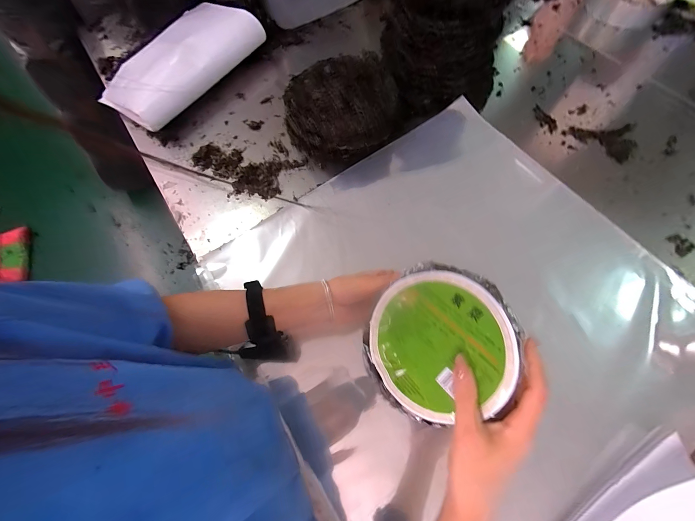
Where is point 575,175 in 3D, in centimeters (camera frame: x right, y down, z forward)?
(41.2, -15.4, 53.1)

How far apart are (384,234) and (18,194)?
1855 millimetres

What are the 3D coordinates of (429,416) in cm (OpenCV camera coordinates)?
(8.4, 16.1, 30.2)

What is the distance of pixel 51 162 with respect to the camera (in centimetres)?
135.3

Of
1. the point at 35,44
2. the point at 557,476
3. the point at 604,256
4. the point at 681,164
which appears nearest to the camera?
the point at 557,476

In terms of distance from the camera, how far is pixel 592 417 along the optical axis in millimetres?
426

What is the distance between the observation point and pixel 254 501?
8.85 inches

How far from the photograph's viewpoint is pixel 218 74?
64.5cm

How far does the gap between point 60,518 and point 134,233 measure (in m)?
1.463

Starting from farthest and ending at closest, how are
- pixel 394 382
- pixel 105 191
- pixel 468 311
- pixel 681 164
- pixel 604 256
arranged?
1. pixel 105 191
2. pixel 681 164
3. pixel 604 256
4. pixel 394 382
5. pixel 468 311

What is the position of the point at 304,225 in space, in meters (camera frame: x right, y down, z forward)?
(-0.076, -0.062, 0.525)

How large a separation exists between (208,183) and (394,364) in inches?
18.82

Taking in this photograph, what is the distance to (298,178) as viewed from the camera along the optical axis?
0.562 metres

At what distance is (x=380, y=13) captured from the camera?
73.1 cm

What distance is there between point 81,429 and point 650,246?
0.735 meters

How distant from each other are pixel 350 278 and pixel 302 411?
0.202 meters

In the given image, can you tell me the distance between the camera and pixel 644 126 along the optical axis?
573 mm

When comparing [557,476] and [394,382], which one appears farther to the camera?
[557,476]

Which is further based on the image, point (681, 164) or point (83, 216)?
point (83, 216)

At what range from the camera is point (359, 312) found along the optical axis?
0.399m

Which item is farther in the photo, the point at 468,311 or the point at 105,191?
the point at 105,191

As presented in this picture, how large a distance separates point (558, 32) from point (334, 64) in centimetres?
57.3

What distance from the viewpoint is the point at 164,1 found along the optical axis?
0.693 metres
